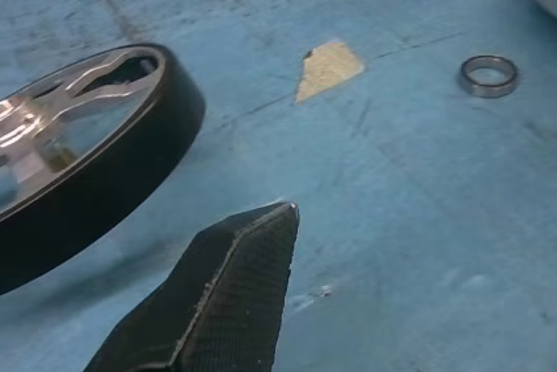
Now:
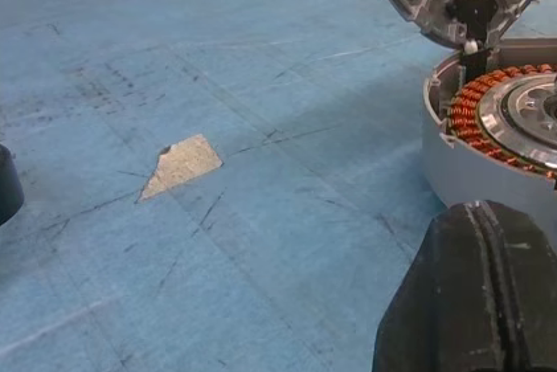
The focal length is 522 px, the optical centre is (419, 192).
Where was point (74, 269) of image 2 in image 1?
[252, 167]
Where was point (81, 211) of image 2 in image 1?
[244, 112]
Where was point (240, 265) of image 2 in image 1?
[403, 168]
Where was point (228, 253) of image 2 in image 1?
[389, 156]
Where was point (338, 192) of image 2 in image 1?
[484, 99]
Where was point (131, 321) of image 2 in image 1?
[315, 215]
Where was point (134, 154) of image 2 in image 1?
[278, 57]
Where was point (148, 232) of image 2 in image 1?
[311, 134]
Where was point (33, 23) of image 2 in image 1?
out of view
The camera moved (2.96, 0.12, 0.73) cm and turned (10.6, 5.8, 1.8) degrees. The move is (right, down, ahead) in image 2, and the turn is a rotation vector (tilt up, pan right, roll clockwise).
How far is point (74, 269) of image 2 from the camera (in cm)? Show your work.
In image 1: (252, 167)
Lens distortion: too large to triangulate
Depth ≈ 14.1 cm
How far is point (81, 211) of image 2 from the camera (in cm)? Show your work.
In image 1: (244, 112)
Lens distortion: too large to triangulate
Depth ≈ 16.0 cm
